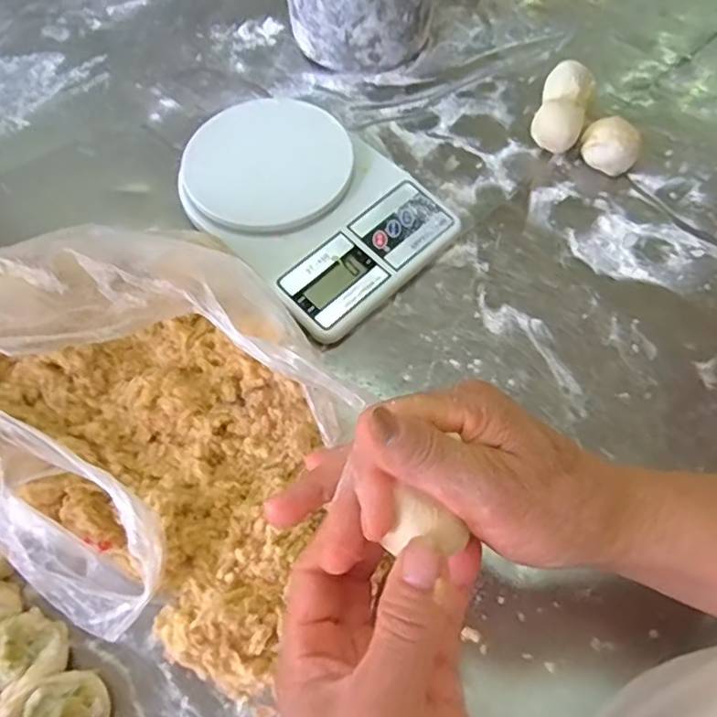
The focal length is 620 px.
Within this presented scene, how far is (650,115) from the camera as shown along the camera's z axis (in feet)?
1.830

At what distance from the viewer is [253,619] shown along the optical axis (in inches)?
13.50

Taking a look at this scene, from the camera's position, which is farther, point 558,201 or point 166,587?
point 558,201

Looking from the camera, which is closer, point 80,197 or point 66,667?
point 66,667

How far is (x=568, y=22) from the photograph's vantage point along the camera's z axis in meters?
0.626

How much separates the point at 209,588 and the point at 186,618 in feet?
0.068

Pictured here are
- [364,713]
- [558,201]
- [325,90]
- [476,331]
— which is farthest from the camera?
[325,90]

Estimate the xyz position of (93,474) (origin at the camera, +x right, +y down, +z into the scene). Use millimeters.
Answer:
(-146, 64, 339)

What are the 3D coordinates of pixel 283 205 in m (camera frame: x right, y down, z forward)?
(-0.059, -0.120, 0.481)

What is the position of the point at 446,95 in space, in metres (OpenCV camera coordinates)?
(0.082, -0.243, 0.570)

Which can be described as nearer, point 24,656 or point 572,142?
point 24,656

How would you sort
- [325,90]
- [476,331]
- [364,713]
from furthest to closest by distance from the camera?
[325,90] > [476,331] > [364,713]

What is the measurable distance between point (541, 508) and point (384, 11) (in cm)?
46.1

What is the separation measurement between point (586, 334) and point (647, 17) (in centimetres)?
39.7

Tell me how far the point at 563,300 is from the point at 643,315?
5.8 cm

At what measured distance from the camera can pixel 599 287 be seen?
475mm

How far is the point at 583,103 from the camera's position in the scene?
0.529 metres

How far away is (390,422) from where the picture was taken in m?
0.243

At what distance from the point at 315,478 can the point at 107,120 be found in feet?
1.476

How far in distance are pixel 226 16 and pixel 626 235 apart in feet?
1.496

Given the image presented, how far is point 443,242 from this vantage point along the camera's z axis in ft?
1.584

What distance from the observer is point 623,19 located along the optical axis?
24.87 inches

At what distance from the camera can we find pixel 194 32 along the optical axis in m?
0.625
